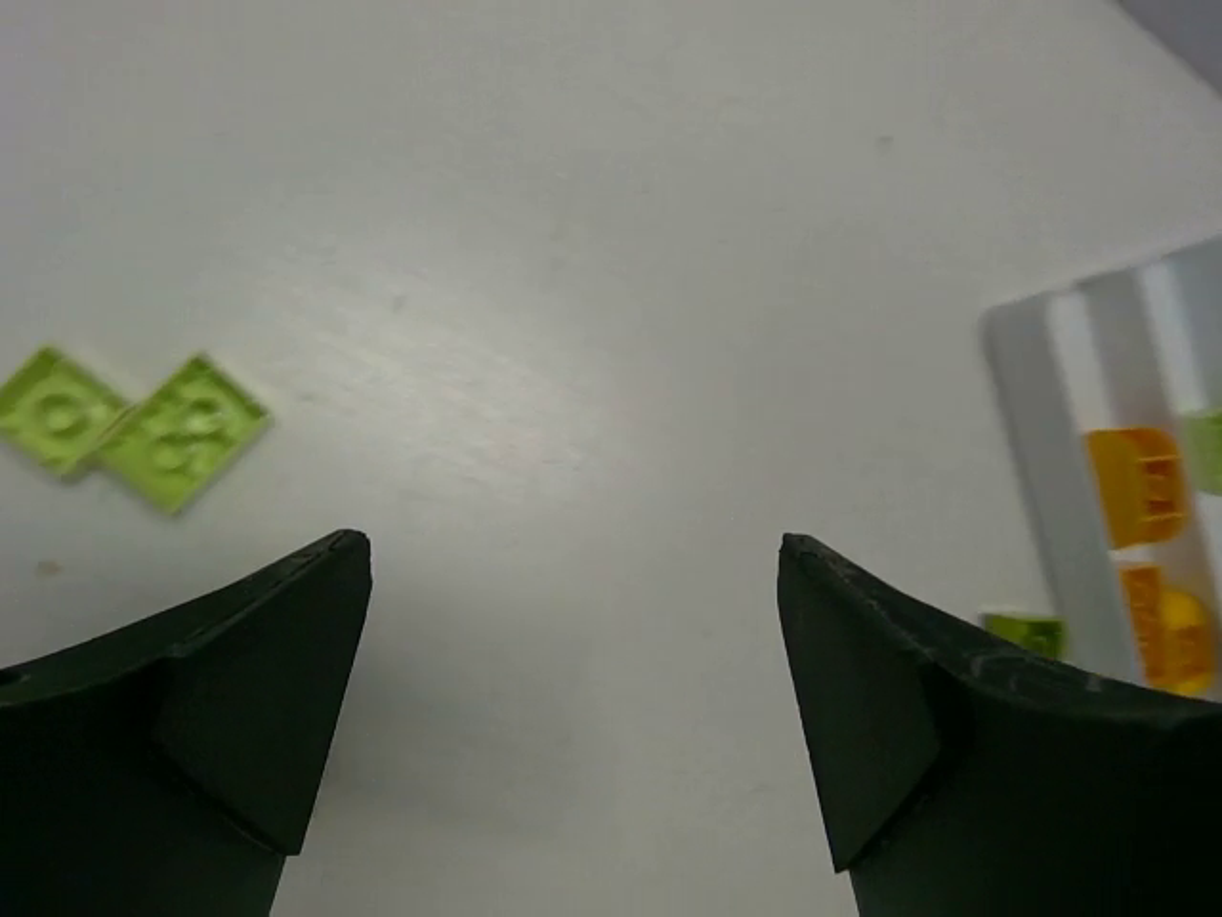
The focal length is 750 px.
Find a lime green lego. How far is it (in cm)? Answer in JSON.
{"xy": [197, 421], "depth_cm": 25.5}
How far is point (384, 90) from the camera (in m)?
0.296
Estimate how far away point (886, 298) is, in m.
0.377
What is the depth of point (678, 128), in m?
0.340
